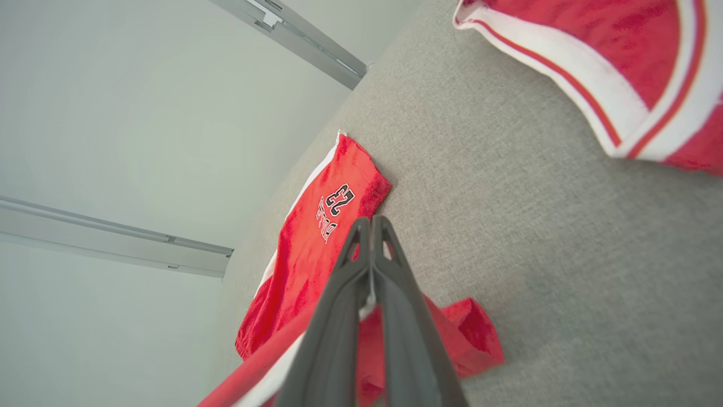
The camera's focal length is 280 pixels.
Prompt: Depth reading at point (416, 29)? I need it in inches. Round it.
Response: 13

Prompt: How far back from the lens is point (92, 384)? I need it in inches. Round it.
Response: 32

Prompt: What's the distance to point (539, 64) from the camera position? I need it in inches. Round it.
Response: 6

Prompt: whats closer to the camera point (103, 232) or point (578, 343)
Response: point (578, 343)

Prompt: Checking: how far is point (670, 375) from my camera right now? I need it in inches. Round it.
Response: 4

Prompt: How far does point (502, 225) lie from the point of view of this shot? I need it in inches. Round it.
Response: 7

